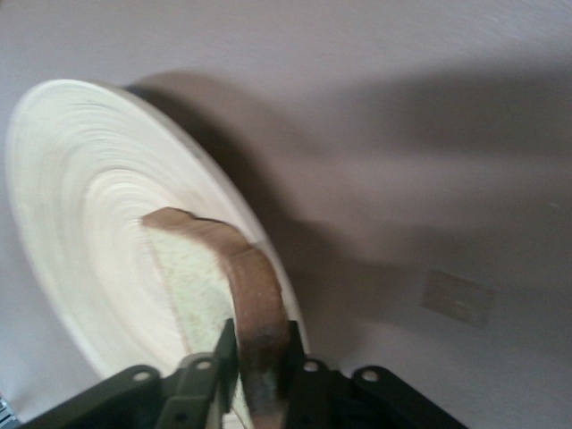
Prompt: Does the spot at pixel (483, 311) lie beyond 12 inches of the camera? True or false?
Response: False

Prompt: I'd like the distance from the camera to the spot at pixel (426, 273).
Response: 6.5 inches

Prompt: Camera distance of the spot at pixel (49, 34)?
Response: 10.1 inches

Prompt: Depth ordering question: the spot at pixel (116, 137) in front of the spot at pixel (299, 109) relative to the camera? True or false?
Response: False

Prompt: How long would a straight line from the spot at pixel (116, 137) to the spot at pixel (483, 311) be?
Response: 8.7 inches

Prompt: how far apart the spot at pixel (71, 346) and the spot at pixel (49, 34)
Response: 16.3 inches

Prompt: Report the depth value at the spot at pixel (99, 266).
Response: 12.4 inches

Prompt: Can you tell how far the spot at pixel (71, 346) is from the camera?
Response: 19.1 inches

